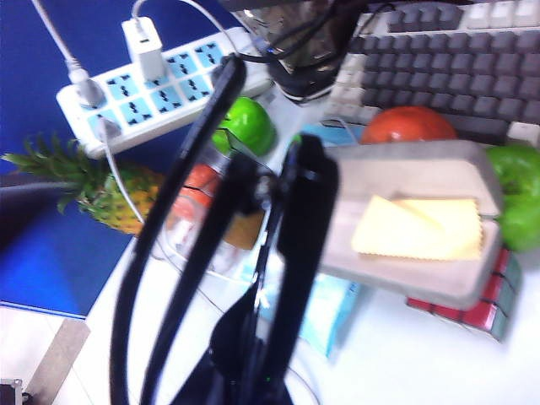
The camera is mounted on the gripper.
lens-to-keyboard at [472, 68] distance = 34 cm
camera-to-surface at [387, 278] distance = 27 cm
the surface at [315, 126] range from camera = 44 cm
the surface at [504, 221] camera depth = 26 cm
